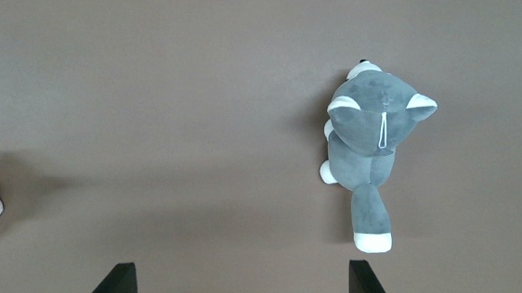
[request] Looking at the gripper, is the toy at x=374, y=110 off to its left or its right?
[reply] right
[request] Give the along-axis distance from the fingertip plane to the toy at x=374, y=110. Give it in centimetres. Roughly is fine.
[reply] 30 cm
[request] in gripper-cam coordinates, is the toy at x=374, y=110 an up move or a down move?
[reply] up
